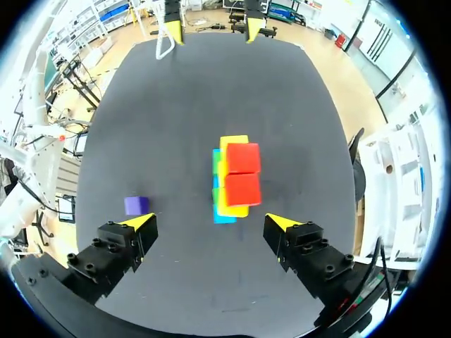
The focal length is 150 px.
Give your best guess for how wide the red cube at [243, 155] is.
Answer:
Looks like 32 mm.
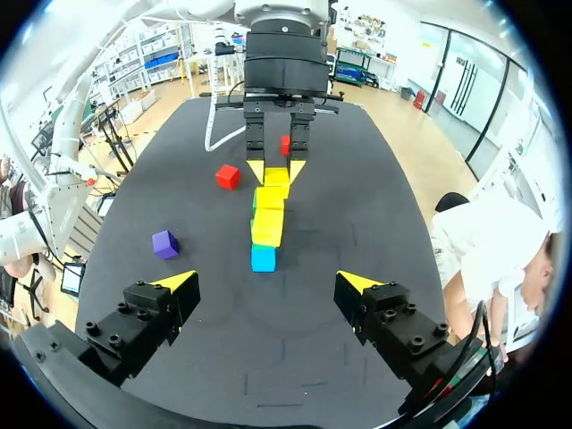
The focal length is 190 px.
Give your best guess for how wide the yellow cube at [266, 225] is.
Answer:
Looks like 30 mm.
